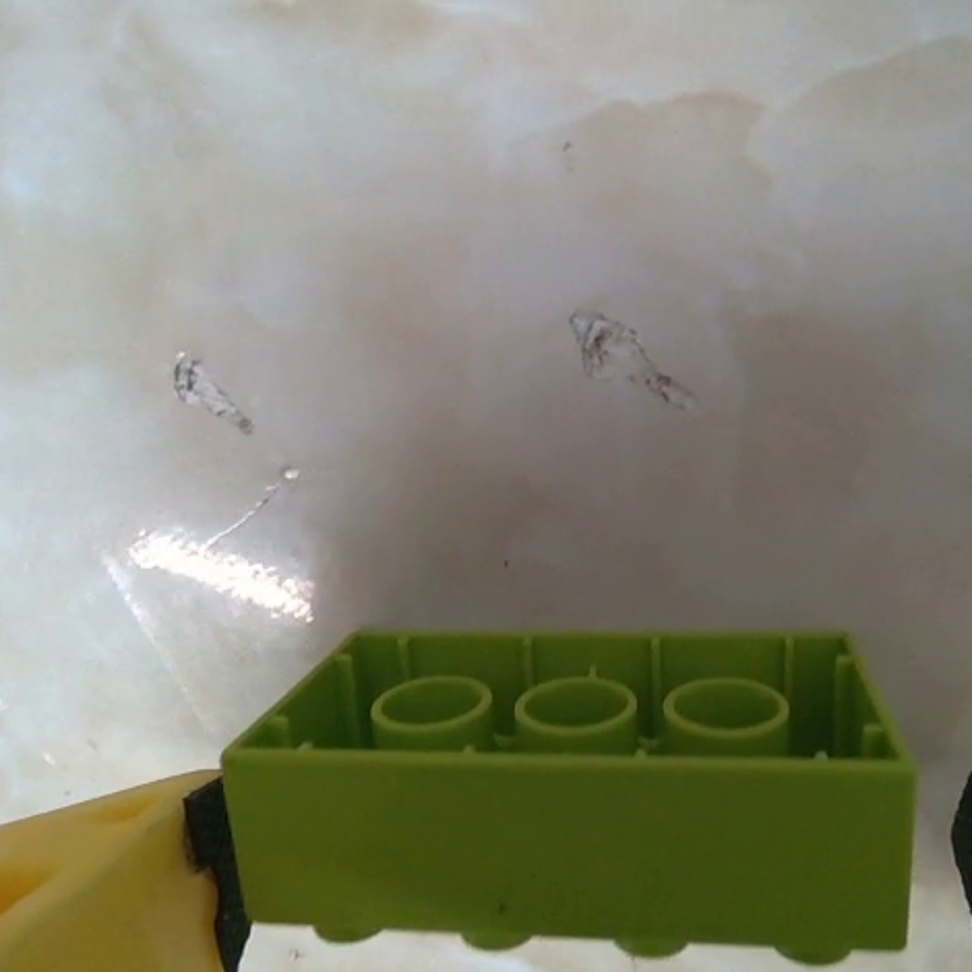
In the tool frame, the lime green lego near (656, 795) is offset from the fingertips by 0.2 inches right, 0.7 inches up and 0.6 inches back.
